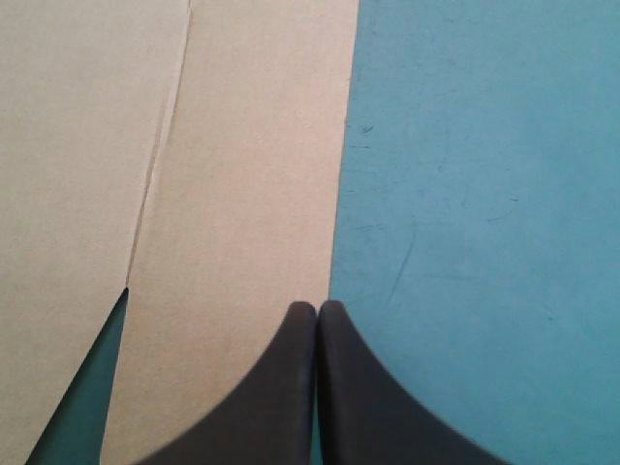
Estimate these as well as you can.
Measured from the camera, the point at 17,108 is 0.257 m away.
Measured from the camera, the point at 596,126 is 0.275 m away.
Measured from the camera, the point at 297,64 is 0.275 m away.
